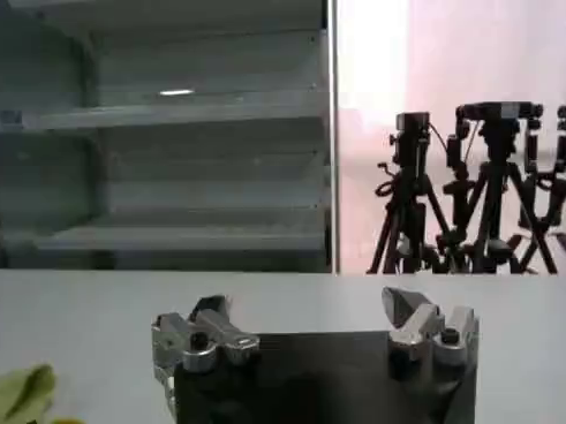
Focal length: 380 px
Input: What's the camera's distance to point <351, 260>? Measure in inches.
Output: about 59.8in
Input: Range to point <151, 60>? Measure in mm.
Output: about 1445mm
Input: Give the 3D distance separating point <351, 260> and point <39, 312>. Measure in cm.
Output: about 116.3cm
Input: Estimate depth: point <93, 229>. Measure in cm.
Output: about 129.8cm
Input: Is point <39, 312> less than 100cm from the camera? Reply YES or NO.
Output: YES
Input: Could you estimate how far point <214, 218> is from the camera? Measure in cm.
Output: about 132.6cm
